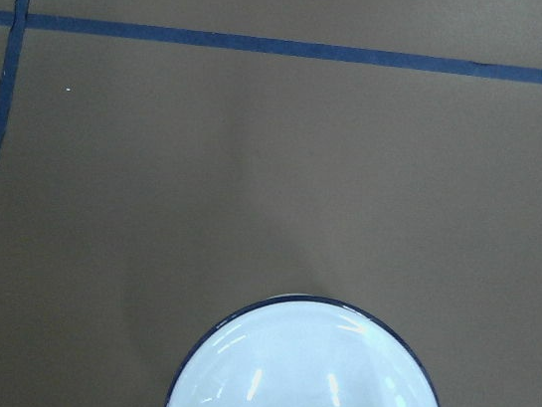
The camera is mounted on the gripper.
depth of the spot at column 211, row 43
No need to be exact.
0.30 m.
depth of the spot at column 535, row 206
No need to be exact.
0.28 m.
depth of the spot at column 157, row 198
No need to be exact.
0.29 m.
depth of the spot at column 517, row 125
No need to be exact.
0.29 m.
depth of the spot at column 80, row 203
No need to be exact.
0.29 m.
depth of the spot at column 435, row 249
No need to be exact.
0.28 m.
